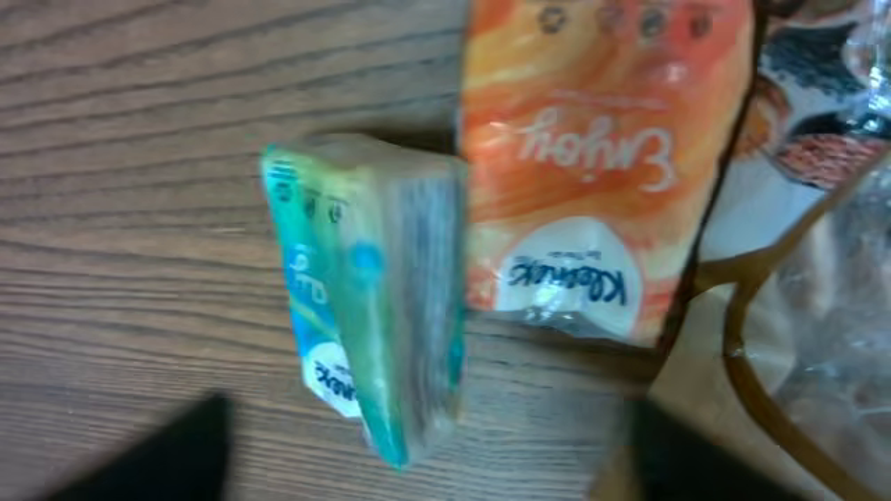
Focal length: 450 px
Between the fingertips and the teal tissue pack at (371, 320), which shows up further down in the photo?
The fingertips are further down in the photo.
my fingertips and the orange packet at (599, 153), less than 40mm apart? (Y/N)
N
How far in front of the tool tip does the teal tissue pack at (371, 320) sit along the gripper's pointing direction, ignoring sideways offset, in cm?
Around 0.9cm to go.
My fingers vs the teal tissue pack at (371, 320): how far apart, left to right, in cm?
Roughly 1.5cm left for the teal tissue pack at (371, 320).
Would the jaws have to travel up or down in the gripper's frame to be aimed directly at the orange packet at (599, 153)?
In gripper coordinates, the vertical direction toward the orange packet at (599, 153) is up.
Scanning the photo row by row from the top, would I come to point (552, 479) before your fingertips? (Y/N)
N.
